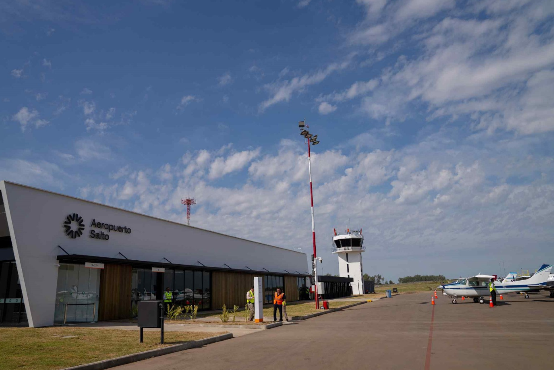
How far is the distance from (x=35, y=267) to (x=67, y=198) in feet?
12.2

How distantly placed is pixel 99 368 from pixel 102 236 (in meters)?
12.9

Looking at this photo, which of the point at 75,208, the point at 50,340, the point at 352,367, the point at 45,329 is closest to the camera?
the point at 352,367

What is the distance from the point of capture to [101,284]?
19469 mm

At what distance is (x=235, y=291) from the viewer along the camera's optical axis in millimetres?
31281

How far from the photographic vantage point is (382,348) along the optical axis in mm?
10641

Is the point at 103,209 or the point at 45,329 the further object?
the point at 103,209

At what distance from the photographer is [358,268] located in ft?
233

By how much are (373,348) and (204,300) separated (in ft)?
62.1

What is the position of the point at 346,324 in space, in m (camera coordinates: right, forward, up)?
(3.15, 17.72, -6.31)

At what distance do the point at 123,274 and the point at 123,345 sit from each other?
407 inches

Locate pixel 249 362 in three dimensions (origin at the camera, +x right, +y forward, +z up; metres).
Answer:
(-0.64, 9.22, -4.17)

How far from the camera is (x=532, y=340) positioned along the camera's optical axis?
11.5m

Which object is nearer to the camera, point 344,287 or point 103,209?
point 103,209

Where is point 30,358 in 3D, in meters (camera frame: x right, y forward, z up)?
(-5.84, 9.28, -4.10)

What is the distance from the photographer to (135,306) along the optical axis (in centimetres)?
2142

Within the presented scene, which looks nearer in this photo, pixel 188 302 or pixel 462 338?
pixel 462 338

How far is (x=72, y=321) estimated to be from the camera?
1806 centimetres

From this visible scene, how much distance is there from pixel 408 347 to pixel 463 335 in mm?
3579

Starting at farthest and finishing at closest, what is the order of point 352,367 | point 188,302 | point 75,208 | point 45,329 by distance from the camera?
point 188,302 → point 75,208 → point 45,329 → point 352,367

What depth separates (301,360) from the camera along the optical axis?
9250mm

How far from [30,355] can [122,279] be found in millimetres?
11439

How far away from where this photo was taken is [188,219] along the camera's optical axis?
5256 cm
